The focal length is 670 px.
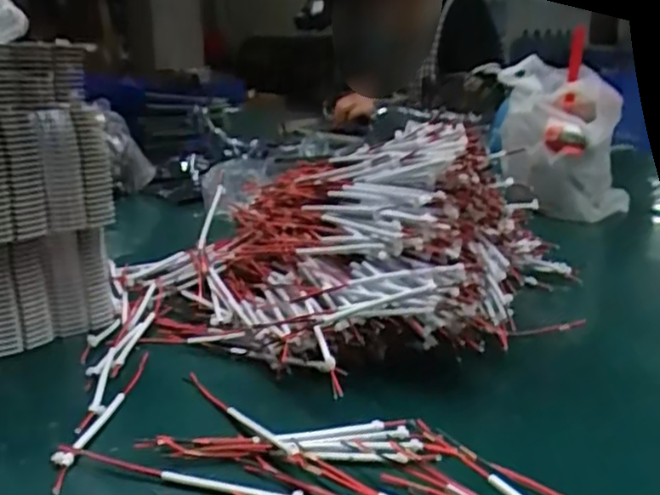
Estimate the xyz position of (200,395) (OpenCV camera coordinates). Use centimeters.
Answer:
(-8.2, 9.4, 42.2)

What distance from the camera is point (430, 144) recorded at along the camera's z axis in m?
0.502

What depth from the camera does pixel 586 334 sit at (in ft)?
2.726

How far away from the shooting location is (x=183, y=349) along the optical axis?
1.568ft

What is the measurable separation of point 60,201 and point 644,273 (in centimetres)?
65.7

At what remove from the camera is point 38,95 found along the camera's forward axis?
45.0cm

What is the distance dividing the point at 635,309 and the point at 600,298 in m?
0.043

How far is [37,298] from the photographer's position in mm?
488

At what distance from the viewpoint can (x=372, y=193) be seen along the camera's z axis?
487mm

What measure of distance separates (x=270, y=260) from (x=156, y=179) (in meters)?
0.520

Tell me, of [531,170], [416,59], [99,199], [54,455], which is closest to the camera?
[54,455]

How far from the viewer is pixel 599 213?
0.802 meters

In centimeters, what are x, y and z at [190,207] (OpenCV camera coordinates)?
(-19.1, -5.5, 91.3)

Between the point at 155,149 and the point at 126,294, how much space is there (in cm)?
76.6

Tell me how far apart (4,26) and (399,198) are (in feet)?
0.930

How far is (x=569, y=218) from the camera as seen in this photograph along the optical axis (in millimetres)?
816

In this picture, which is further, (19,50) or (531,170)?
(531,170)

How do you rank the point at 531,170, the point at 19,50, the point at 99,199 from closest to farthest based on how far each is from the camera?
the point at 19,50, the point at 99,199, the point at 531,170

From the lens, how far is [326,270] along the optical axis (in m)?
0.455

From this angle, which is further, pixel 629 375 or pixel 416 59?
pixel 416 59

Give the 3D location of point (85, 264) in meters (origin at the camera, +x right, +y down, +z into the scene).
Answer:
(-0.190, 0.013, 0.517)

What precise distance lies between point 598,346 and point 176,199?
577 mm

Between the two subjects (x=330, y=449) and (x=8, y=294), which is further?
(x=8, y=294)
